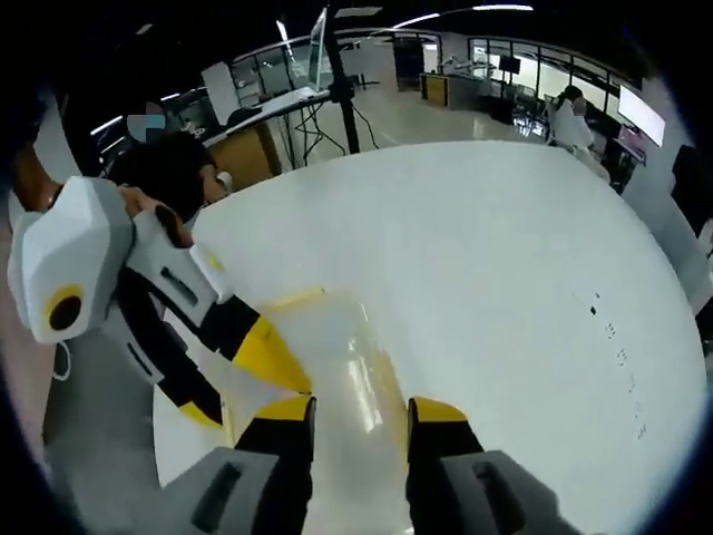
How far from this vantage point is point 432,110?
9.372 feet

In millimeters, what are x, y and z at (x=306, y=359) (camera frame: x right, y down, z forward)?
(-49, 72, 213)

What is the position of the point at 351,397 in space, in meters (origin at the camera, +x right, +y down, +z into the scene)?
(-0.006, 0.098, 0.188)

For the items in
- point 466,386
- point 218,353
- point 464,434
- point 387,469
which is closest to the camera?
point 464,434

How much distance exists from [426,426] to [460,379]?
0.125m

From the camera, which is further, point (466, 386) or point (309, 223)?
point (309, 223)

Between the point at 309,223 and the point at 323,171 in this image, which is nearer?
the point at 309,223

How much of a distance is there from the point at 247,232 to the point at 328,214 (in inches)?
5.36

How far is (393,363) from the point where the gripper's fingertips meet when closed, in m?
0.078

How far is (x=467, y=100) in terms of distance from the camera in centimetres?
281.0

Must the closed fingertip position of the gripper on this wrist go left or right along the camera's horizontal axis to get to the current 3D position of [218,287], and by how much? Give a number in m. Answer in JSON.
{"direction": "left", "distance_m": 0.072}

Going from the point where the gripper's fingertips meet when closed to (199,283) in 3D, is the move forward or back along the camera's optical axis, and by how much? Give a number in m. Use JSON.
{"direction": "back", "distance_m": 0.042}

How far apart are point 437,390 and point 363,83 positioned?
20.162 feet

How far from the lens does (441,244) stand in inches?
10.93

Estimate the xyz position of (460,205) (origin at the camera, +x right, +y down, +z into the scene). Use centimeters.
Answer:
(15.7, -12.1, 32.1)

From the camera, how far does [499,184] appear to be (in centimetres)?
35.4

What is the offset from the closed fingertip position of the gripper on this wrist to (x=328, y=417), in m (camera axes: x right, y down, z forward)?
(-0.037, 0.059, 0.051)

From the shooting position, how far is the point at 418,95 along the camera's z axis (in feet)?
12.415

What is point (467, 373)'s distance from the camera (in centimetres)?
18.5

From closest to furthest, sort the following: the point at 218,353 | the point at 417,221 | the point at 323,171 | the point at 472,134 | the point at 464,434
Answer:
the point at 464,434 → the point at 218,353 → the point at 417,221 → the point at 323,171 → the point at 472,134

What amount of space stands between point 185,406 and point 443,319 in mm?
230

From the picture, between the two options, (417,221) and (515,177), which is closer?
(417,221)

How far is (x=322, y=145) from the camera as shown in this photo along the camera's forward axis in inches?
86.14

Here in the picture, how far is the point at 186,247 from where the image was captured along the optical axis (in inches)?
3.65

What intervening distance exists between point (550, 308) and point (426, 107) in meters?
4.245

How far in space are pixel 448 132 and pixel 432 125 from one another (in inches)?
12.21

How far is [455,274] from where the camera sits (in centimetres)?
24.9
